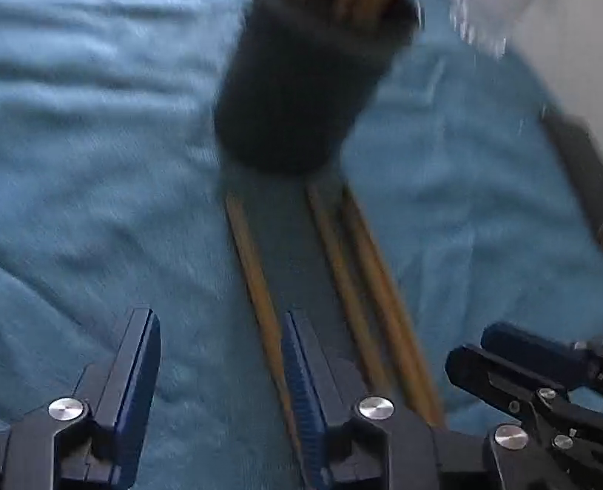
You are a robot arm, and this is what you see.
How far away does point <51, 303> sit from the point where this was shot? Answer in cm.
About 16.0 cm.
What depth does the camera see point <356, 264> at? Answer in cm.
About 22.9 cm.
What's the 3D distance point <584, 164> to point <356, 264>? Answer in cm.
About 31.0 cm.
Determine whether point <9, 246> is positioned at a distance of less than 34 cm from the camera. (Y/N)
Y.
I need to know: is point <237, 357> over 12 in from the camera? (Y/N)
N.
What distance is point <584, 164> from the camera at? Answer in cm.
About 38.3 cm.
